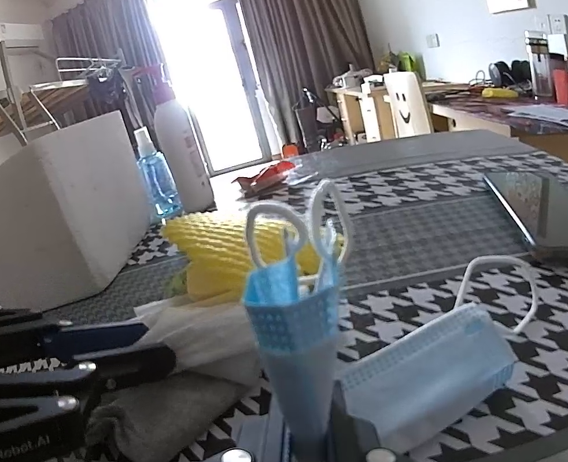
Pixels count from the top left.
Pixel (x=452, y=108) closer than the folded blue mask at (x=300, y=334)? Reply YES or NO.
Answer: NO
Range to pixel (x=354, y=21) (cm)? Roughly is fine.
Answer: 323 cm
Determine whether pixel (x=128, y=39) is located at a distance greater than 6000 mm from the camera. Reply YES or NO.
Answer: NO
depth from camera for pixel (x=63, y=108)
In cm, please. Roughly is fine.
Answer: 291 cm
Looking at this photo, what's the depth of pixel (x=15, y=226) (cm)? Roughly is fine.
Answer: 28 cm
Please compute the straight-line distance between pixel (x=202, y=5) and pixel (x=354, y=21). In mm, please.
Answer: 1633 mm
